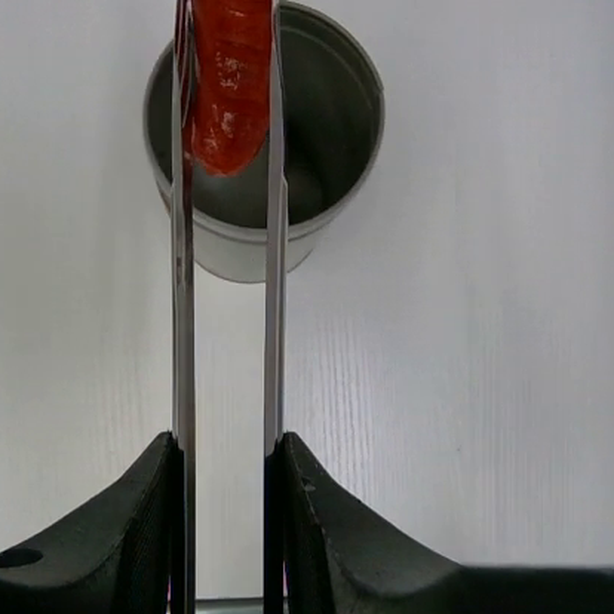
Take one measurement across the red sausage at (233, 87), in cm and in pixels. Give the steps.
Actual size ≈ 2.3 cm
Endpoints: (196, 87), (267, 87)
Size in the image = 267 - 196 = 71 px
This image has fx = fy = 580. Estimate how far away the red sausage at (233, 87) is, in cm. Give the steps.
Depth = focal length · actual size / size in the image = 580 · 2.3 / 71 = 18.8 cm
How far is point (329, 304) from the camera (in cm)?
40.7
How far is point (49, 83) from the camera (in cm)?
40.1
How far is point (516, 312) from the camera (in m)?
0.41
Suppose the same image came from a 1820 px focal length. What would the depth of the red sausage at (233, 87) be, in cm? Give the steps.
Depth = focal length · actual size / size in the image = 1820 · 2.3 / 71 = 59.0 cm
